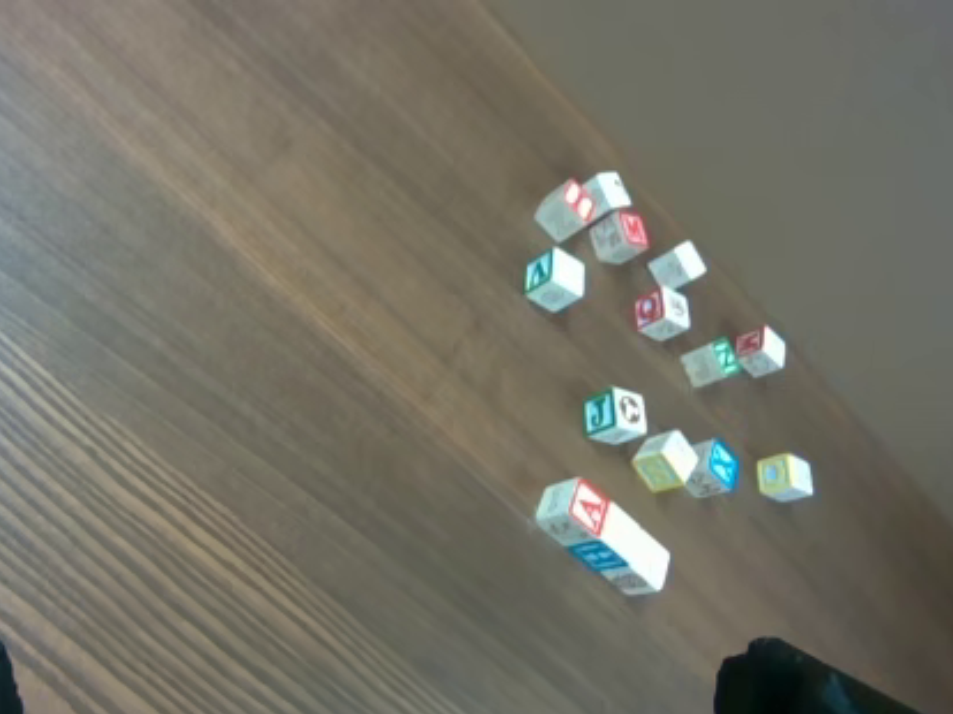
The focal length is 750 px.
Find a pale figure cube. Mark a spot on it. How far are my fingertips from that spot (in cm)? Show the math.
Where the fingertips would meet: at (376, 680), depth ≈ 9.5 cm
Pale figure cube: at (664, 461), depth ≈ 52.9 cm
Forward = object depth - fingertip depth = 52.9 - 9.5 = 43.4 cm
Right of the fingertips ≈ 19.9 cm
Down from the fingertips ≈ -0.1 cm
Total distance = sqrt(forward^2 + right^2 + down^2) = sqrt(43.4^2 + 19.9^2 + (-0.1)^2) = 47.7 cm
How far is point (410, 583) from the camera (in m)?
0.41
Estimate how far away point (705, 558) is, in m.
0.56
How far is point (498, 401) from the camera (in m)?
0.49
